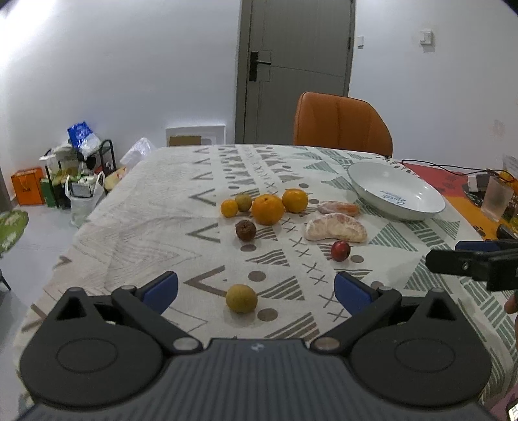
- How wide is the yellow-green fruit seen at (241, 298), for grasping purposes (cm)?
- 2.8 cm
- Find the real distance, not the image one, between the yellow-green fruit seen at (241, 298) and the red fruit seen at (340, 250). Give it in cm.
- 12.9 cm
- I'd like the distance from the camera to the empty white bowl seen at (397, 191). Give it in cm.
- 43.9 cm
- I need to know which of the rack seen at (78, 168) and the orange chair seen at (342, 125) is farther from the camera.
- the rack
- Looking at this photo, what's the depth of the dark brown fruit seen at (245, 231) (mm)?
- 284 mm
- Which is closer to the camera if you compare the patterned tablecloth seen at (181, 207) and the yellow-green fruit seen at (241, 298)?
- the yellow-green fruit
